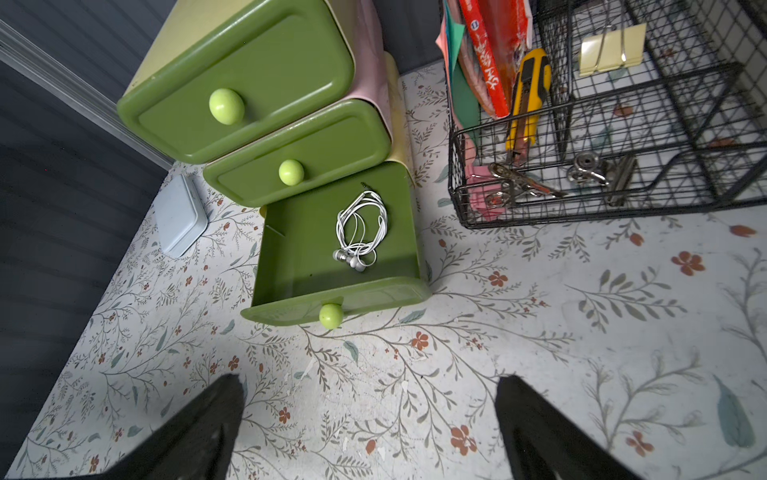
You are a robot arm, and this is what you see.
If this photo were rotated 180 degrees, which side would the knob at (227,107) be on, left or right?

right

Suppose something hits the coiled white earphone at (352,251) on the side next to the knob at (227,107). Does the coiled white earphone at (352,251) move right or left in the image?

right

If the robot collected items in top-down order as shown in the photo, which of the knob at (227,107) or the coiled white earphone at (352,251) would be collected later?

the coiled white earphone

